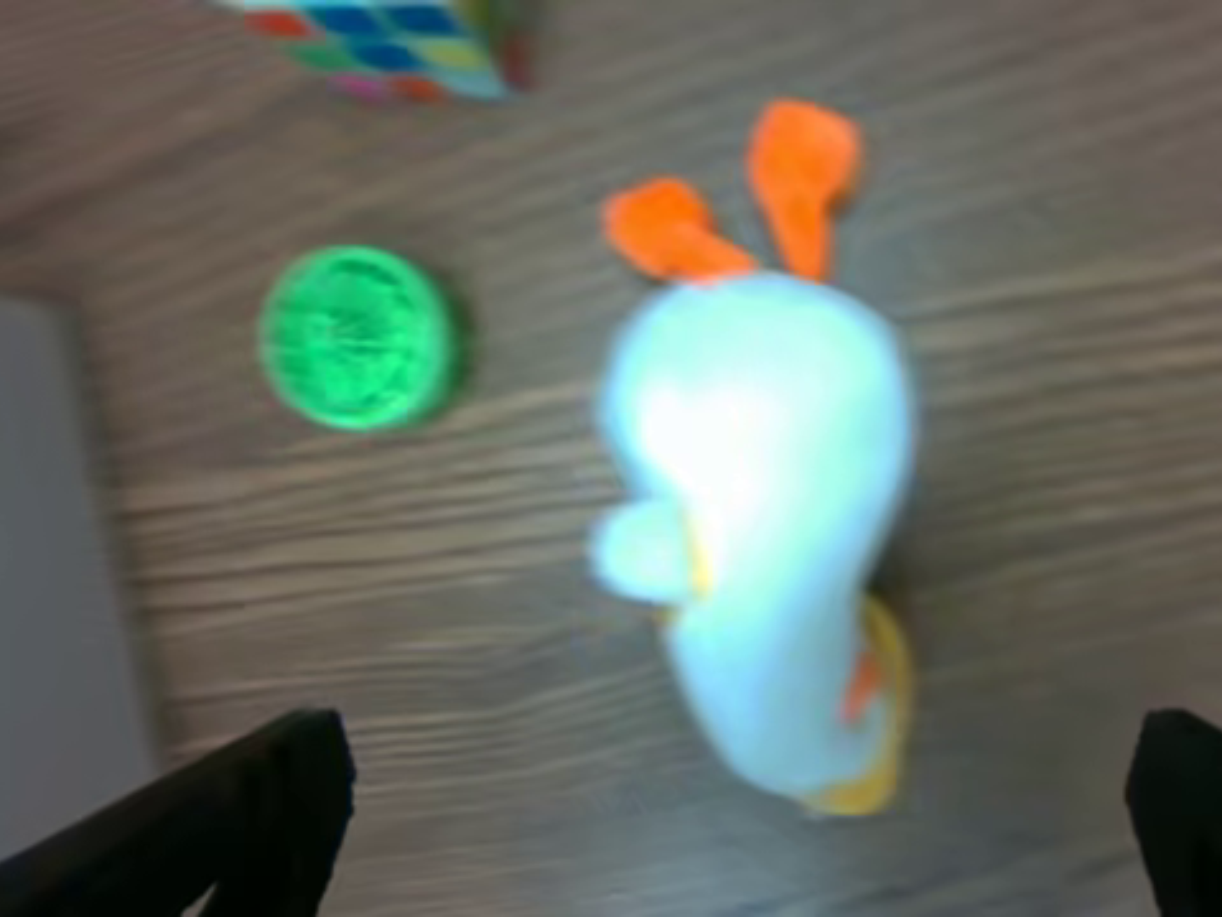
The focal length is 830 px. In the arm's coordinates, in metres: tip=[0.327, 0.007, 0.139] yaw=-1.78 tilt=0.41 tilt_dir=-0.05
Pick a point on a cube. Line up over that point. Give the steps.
Cube: at (395, 49)
Going straight down, the gripper lands at: (753, 610)
Error right in the picture ~ -0.100 m
Error up in the picture ~ 0.141 m
Picture right, in the arm's axes = (cos(yaw), sin(yaw)) = (cos(-1.78), sin(-1.78)) = (-0.208, -0.978)
Picture up, in the arm's axes = (-sin(yaw), cos(yaw)) = (0.978, -0.208)
Move = error right * picture right + error up * picture up = -0.100 * (-0.208, -0.978) + 0.141 * (0.978, -0.208) = (0.159, 0.068) m
Goal = tip + move = (0.327, 0.007) + (0.159, 0.068) = (0.486, 0.075) m
Length of the move = sqrt(0.159**2 + 0.068**2) = 0.173 m
Lined up to begin with (within 0.02 m)? 0.173 >= 0.02, so no
